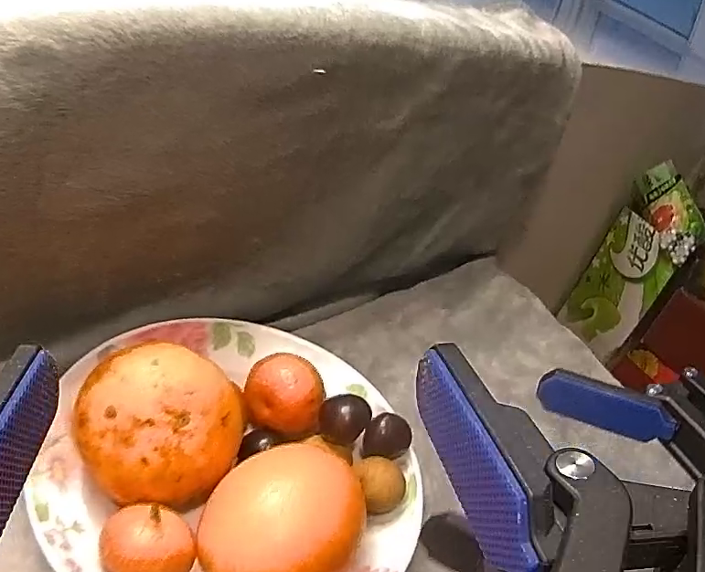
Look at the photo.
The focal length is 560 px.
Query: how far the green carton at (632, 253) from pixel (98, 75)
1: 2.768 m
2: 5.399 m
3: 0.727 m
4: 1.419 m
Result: 3
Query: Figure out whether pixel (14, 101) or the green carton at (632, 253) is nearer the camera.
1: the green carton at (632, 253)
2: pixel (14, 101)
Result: 2
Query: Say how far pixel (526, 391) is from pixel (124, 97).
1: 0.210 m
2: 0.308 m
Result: 2
